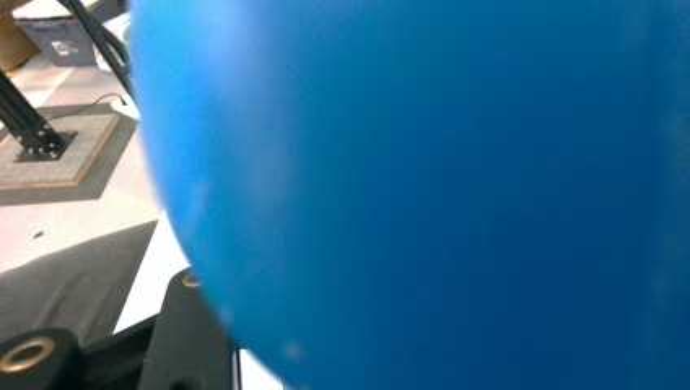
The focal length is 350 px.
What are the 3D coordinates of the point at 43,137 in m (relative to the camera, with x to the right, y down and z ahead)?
(-1.595, -0.310, 1.860)

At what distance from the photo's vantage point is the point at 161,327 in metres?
0.07

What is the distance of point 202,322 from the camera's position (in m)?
0.07

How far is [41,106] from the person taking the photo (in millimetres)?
2189

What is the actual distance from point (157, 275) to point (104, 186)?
5.611 feet

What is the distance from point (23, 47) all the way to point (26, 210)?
1.96 meters

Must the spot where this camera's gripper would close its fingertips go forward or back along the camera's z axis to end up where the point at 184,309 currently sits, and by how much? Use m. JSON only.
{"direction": "back", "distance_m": 0.034}

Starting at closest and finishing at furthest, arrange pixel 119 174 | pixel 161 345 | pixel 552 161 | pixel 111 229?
1. pixel 552 161
2. pixel 161 345
3. pixel 111 229
4. pixel 119 174

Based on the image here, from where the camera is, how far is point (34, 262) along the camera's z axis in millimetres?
387

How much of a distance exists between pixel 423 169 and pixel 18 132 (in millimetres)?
2478

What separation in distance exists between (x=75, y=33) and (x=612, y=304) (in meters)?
3.38

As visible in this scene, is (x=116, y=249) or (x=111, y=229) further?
(x=111, y=229)

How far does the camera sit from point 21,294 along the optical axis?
34.7 cm

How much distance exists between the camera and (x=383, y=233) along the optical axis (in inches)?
1.92

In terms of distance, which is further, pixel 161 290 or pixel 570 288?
pixel 161 290

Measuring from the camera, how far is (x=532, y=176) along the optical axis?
44 mm

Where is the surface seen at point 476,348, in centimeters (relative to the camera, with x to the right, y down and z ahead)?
(1.9, 2.2, 5.0)

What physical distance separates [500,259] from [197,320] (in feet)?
0.20

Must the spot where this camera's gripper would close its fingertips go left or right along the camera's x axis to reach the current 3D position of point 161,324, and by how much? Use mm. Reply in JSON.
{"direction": "left", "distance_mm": 47}

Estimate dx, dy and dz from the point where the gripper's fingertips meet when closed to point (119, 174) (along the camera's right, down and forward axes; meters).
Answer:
(-1.107, -0.111, 1.609)

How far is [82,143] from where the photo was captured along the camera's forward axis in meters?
1.89

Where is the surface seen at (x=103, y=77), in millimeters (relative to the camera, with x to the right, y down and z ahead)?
(-1637, -809, 2387)

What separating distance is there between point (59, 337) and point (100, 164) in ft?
6.81

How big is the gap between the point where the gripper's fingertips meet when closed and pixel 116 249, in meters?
0.37

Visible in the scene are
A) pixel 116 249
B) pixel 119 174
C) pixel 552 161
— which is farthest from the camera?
pixel 119 174

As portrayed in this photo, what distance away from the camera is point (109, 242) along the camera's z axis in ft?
1.27

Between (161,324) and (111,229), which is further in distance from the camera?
(111,229)
